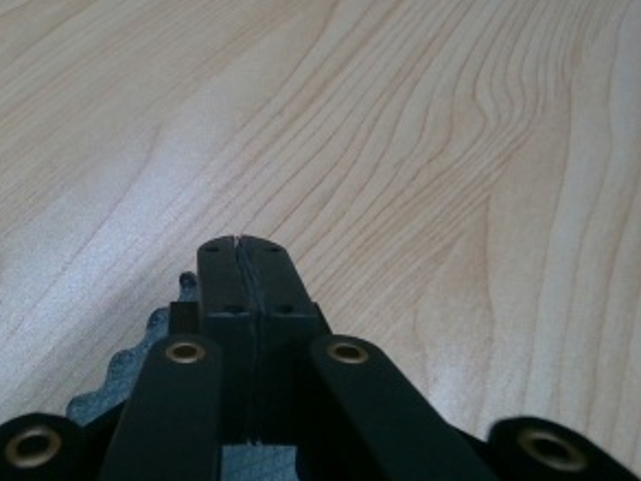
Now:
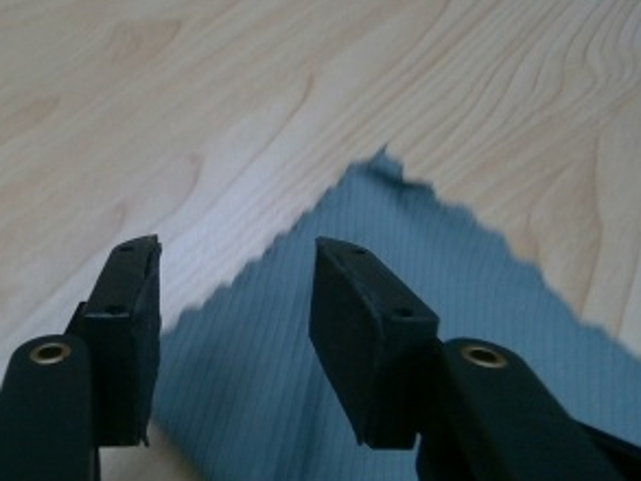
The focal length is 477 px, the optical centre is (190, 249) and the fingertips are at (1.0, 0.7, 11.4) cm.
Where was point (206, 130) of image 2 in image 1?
[11, 215]
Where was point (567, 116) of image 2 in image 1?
[457, 172]
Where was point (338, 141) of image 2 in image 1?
[190, 219]
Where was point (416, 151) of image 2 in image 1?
[287, 229]
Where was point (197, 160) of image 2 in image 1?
out of view
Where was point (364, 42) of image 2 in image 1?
[227, 75]
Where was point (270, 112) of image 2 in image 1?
[100, 183]
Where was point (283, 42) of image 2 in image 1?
[123, 78]
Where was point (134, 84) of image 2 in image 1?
out of view
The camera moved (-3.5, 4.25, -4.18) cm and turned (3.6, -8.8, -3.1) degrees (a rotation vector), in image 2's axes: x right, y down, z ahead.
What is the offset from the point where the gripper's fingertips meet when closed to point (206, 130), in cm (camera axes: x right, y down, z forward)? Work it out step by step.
Match in image 1: (11, 215)
Lens distortion: small
Corrected for the turn = (11, 215) rotated by (-3.6, 8.8, 3.1) degrees = (92, 239)
Disparity in x = 92 - 206 = -114 px
Pixels from centre = 92 - 190 = -98 px
Depth = (focal length * move right - pixels from centre * move ahead) / disparity = (477 * (-3.5) - (-98) * (-4.18)) / (-114) = (-1669.5 - 409.64) / (-114) = -2079.14 / (-114) = 18.2 cm
Right of the camera = (x - centre x) * depth / focal length = (206 - 190) * 18.2 / 477 = 0.6 cm
Down from the camera = (y - centre y) * depth / focal length = (130 - 249) * 18.2 / 477 = -4.5 cm
From the fingertips = (right, down, depth) - fingertips = (0.6, -4.5, 18.2) - (1.0, 0.7, 11.4) = (-0.4, -5.2, 6.8) cm
Between the fingers? no
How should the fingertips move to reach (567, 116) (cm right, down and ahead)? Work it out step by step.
Match in image 1: (457, 172)
Lens distortion: small
Corrected for the turn = (457, 172) rotated by (-3.6, 8.8, 3.1) degrees = (564, 214)
Disparity in y = 214 - 116 = 98 px
Pixels from centre = 214 - 249 = -35 px
Depth = (focal length * move down - pixels from centre * move ahead) / disparity = (477 * 4.25 - (-35) * (-4.18)) / 98 = (2027.25 - 146.3) / 98 = 1880.95 / 98 = 19.2 cm
Right of the camera ≈ 15.4 cm
Down from the camera ≈ -5.4 cm
From the fingertips = (right, down, depth) - fingertips = (15.4, -5.4, 19.2) - (1.0, 0.7, 11.4) = (14.4, -6.1, 7.8) cm
Between the fingers? no
